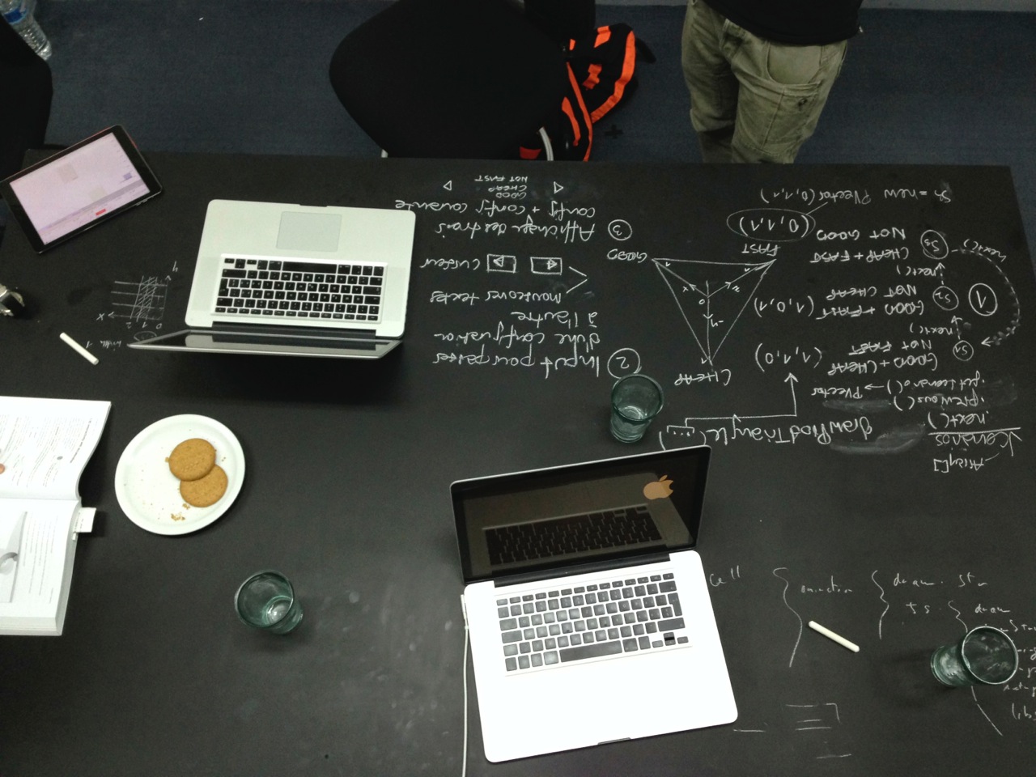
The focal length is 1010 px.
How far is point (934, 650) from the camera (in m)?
1.356
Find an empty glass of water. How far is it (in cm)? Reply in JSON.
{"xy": [976, 659], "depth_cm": 131.8}
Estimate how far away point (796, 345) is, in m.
1.518
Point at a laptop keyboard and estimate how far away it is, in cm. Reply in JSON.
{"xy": [589, 622], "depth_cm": 135.6}
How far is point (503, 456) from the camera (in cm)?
144.9
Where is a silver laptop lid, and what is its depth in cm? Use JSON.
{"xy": [269, 342], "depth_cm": 145.8}
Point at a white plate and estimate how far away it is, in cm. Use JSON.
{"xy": [163, 486], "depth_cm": 142.5}
